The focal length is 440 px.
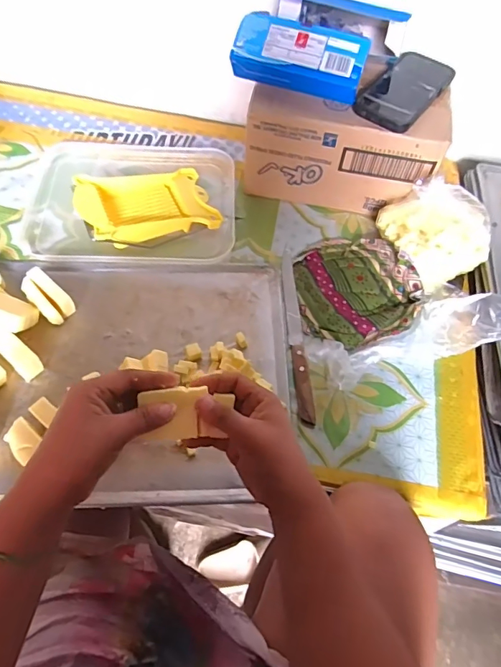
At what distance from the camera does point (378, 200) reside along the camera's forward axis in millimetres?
685

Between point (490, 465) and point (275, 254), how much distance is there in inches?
16.83

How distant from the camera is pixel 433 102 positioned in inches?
24.85

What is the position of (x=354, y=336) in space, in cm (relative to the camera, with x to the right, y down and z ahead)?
(13.9, 0.3, 58.8)

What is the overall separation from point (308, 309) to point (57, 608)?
0.453m

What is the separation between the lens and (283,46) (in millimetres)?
582

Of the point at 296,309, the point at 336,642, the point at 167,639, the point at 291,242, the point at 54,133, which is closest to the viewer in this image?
the point at 336,642

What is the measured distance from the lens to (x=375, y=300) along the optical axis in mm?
621

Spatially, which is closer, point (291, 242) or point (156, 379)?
point (156, 379)

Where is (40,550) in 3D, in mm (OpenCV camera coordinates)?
(-154, 160, 325)

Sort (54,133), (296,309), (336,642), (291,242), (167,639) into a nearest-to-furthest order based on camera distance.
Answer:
(336,642), (167,639), (296,309), (291,242), (54,133)

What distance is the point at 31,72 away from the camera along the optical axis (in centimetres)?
83.5

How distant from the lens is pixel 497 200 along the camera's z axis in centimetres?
69.9

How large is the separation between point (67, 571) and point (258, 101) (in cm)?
64.1

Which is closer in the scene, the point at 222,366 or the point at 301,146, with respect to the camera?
the point at 222,366

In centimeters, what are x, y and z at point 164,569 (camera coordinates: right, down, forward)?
(-9.9, 27.4, 51.3)

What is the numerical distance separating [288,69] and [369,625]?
0.628m

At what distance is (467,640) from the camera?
1.073 m

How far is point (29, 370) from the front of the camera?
54.1cm

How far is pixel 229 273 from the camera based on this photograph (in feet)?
2.100

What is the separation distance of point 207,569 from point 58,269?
2.720 feet

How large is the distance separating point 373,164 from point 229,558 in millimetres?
938

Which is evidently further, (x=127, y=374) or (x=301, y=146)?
(x=301, y=146)
